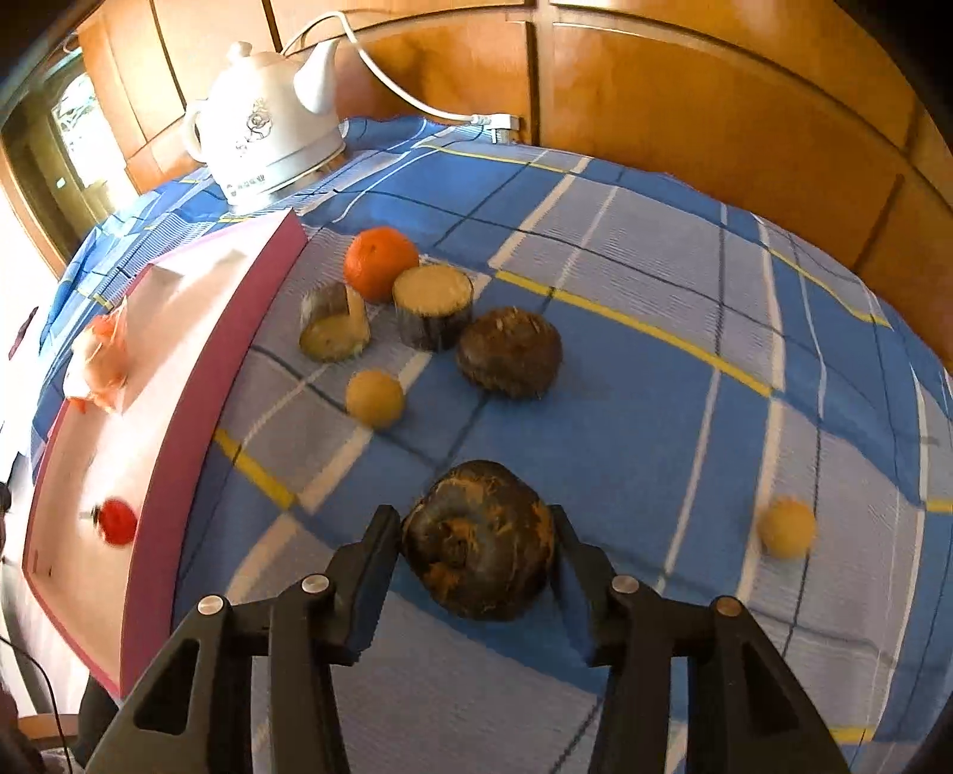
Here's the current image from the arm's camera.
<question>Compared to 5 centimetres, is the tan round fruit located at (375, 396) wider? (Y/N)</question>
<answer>N.</answer>
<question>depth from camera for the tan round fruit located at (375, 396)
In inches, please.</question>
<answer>5.4 inches.</answer>
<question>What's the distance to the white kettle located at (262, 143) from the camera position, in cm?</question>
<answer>22.7 centimetres.</answer>
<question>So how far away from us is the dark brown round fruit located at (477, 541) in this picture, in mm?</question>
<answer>92 millimetres.</answer>
